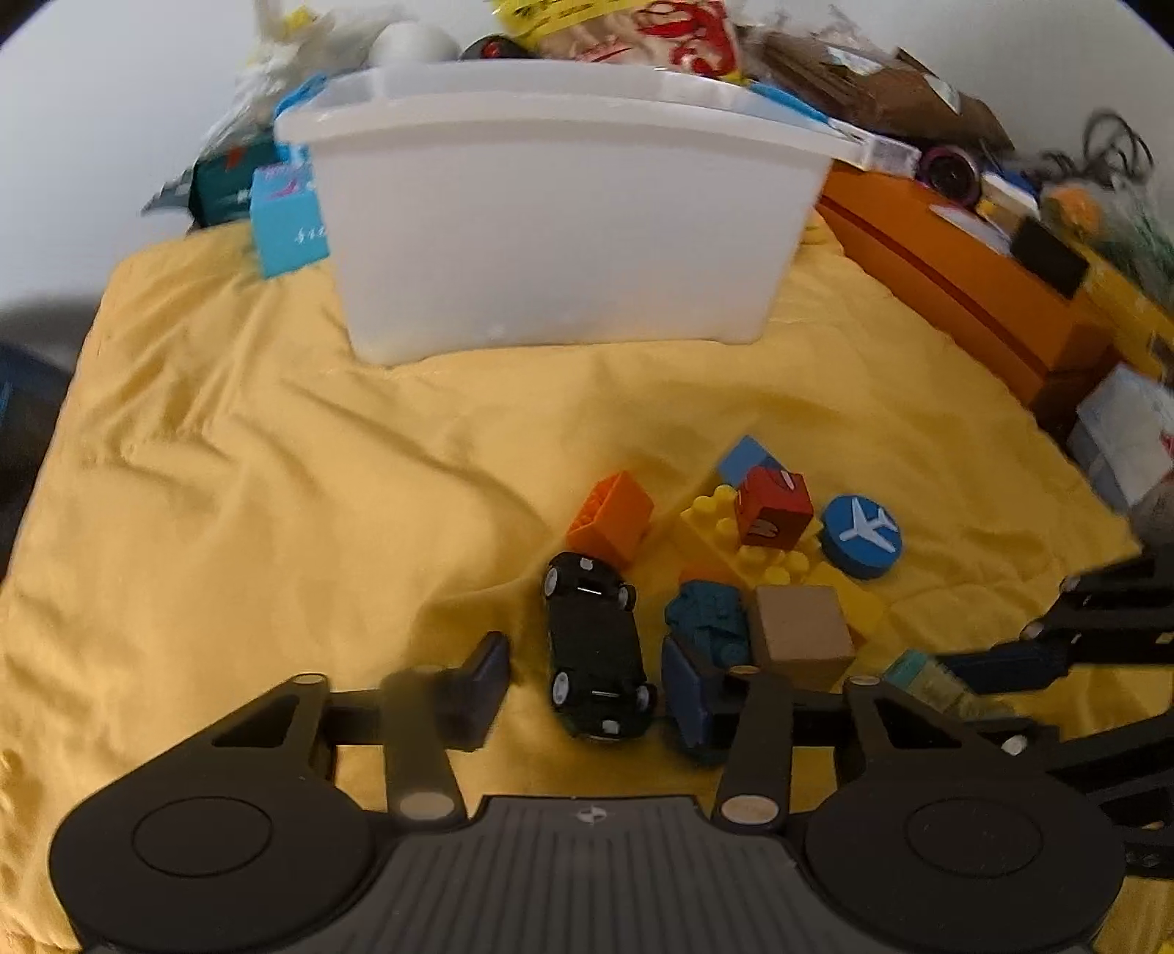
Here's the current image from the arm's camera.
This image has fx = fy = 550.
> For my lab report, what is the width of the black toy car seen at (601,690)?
2.7 cm.
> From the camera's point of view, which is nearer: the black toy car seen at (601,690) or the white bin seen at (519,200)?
The black toy car.
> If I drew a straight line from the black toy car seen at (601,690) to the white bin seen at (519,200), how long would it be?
19.7 cm.
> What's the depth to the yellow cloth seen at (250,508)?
19.0 cm.
